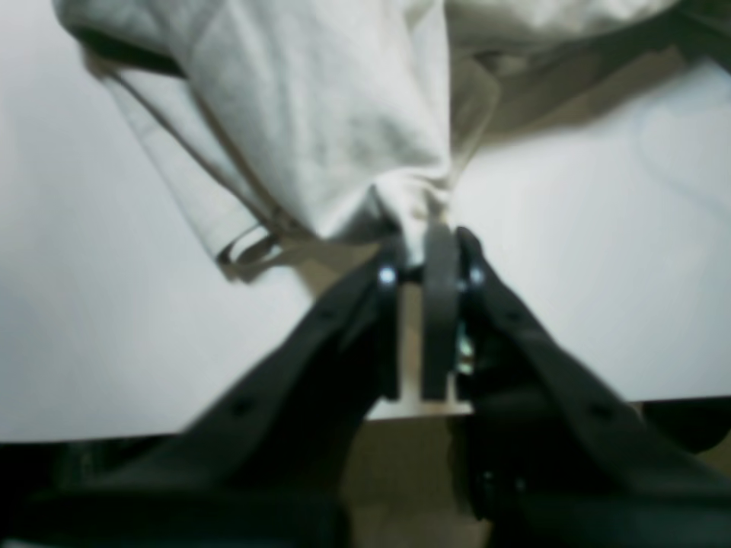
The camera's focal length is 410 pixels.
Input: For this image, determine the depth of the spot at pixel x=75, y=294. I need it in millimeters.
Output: 194
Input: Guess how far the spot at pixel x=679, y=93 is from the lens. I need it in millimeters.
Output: 179
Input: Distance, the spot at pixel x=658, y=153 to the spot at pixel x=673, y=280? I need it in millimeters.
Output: 62
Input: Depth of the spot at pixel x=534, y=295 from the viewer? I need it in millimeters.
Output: 186
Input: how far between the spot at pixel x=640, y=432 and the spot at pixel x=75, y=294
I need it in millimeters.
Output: 214
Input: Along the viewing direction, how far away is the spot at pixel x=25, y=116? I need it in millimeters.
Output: 193
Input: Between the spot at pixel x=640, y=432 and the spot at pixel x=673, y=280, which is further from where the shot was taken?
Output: spot at pixel x=673, y=280
